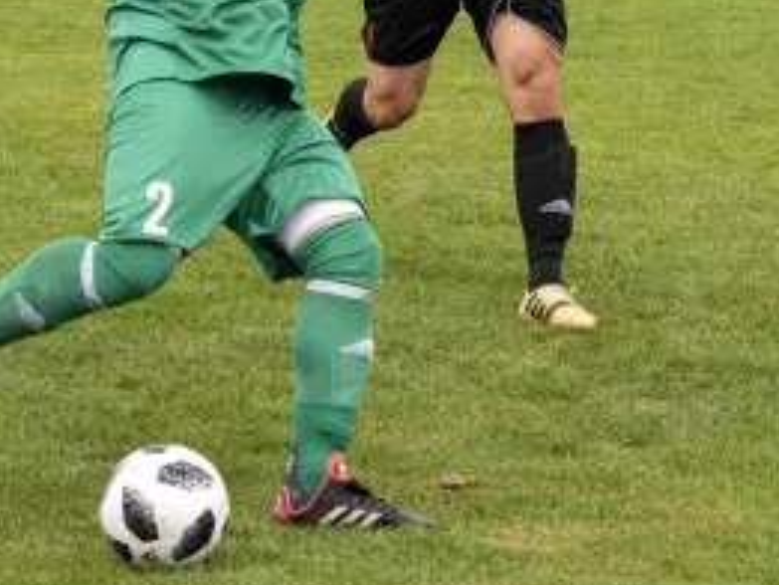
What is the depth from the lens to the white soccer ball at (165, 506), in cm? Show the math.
Edge pixels: (98, 508), (231, 507)
Physical size across the line of sight ≈ 27.8 cm
Size in the image = √((231 − 98)² + (508 − 507)²) = 133 px
Focal length ≈ 2780 px
Distance from the camera = focal length × physical size / size in the image = 2780 × 27.8 / 133 = 581.1 cm
